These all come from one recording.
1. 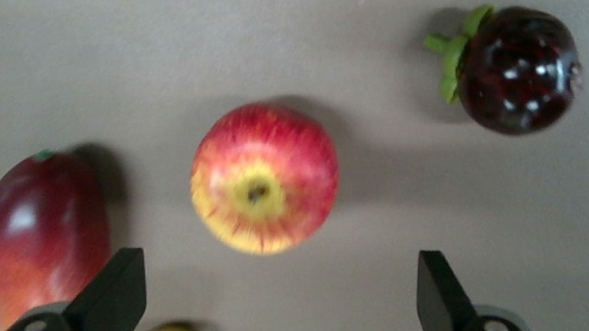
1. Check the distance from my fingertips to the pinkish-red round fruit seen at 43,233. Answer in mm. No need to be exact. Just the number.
150
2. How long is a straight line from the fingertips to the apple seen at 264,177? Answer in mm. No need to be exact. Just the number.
59
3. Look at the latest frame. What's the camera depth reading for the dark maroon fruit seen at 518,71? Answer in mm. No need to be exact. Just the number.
208
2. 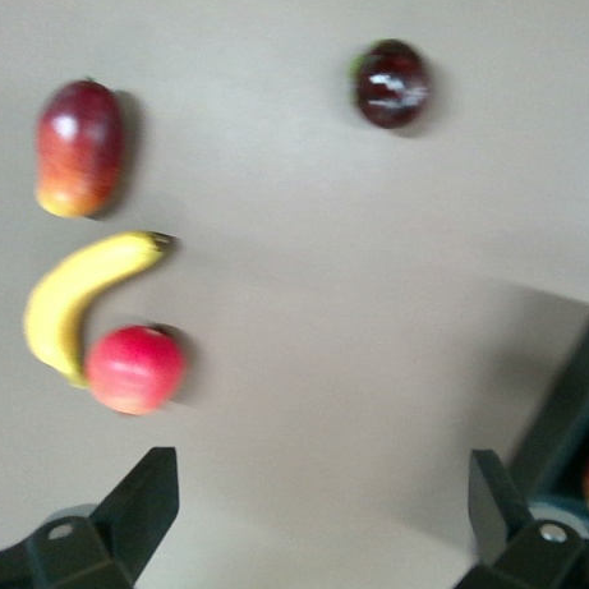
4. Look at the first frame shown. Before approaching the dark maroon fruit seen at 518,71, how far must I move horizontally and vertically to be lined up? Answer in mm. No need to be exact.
right: 104, up: 71
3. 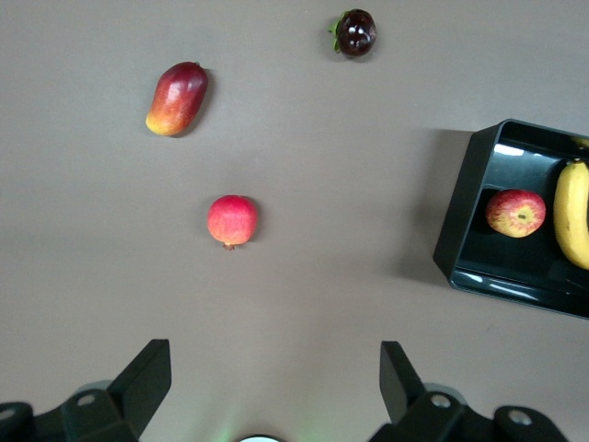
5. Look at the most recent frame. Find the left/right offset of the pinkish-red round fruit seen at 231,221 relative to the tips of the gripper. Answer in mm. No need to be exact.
left: 89
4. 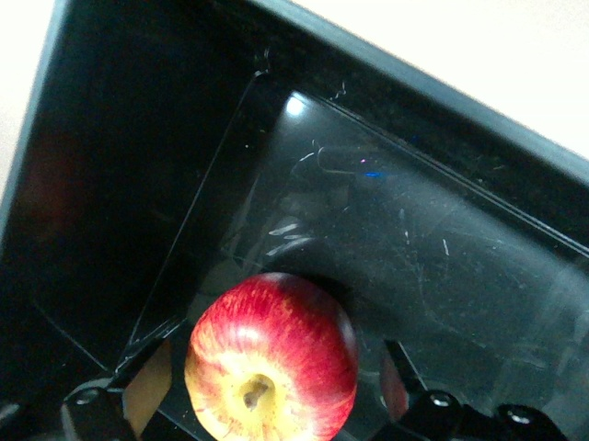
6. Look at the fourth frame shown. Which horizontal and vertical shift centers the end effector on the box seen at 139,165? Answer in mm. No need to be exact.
left: 52, up: 87
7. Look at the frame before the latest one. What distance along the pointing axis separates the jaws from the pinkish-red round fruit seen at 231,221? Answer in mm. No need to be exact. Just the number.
376
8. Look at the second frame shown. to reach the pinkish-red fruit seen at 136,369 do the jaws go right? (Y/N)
N
